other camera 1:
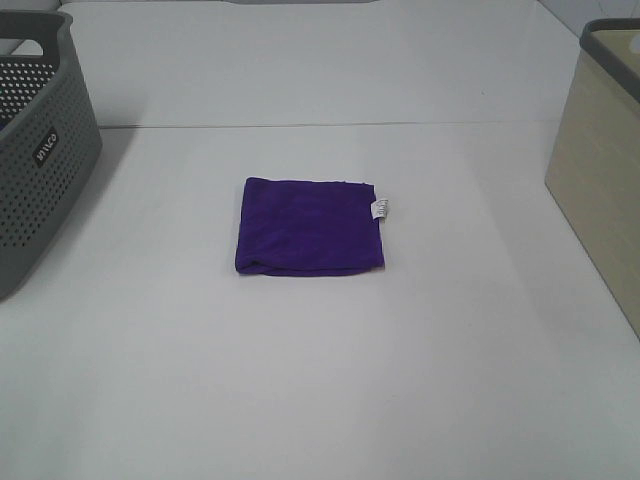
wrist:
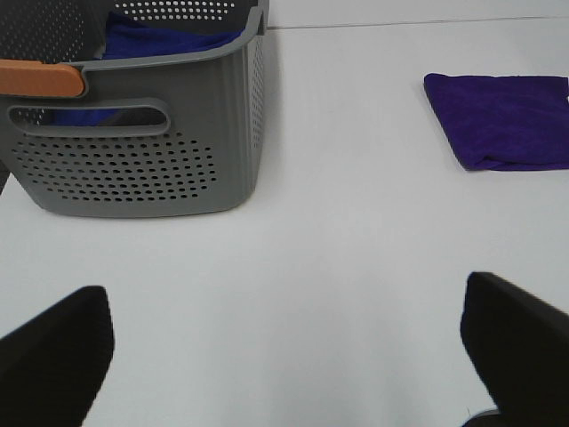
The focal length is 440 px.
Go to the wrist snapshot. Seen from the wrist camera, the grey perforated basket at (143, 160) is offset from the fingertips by 116 millimetres left.
